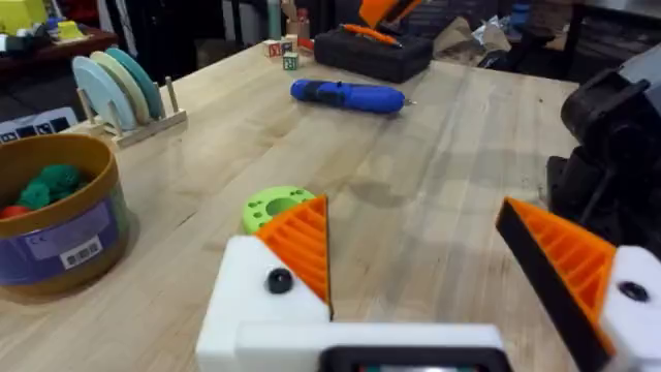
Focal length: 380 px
The distance from the camera to the spot at (584, 286) is 15.4 cm.
Between the spot at (44, 45) and the spot at (446, 260), the object deeper in the scene is the spot at (44, 45).
Of the spot at (212, 193) and the spot at (581, 288), the one sitting further away is the spot at (212, 193).
In this image, the depth of the spot at (84, 261) is roughly 33.1 cm.
The z-distance from the camera to the spot at (86, 243) is 32.5 cm.
